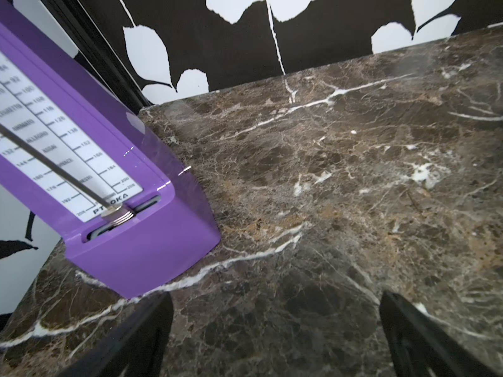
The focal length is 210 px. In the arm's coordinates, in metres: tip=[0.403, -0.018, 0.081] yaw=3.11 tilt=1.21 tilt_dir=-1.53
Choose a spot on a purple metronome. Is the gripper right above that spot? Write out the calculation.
Purple metronome: pixel (138, 248)
Going straight down, the gripper lands at: (296, 330)
Error right in the picture ≈ -0.115 m
Error up in the picture ≈ 0.048 m
Picture right, in the arm's axes = (cos(yaw), sin(yaw)) = (cos(3.11), sin(3.11)) = (-1.000, 0.032)
Picture up, in the arm's axes = (-sin(yaw), cos(yaw)) = (-0.032, -1.000)
Move = error right * picture right + error up * picture up = -0.115 * (-1.000, 0.032) + 0.048 * (-0.032, -1.000) = (0.113, -0.052) m
New position = tip + move = (0.403, -0.018) + (0.113, -0.052) = (0.516, -0.070) m
Length of the move = sqrt(0.113^2 + (-0.052)^2) = 0.124 m
Lined up (within 0.02 m)? 0.124 >= 0.02, so no
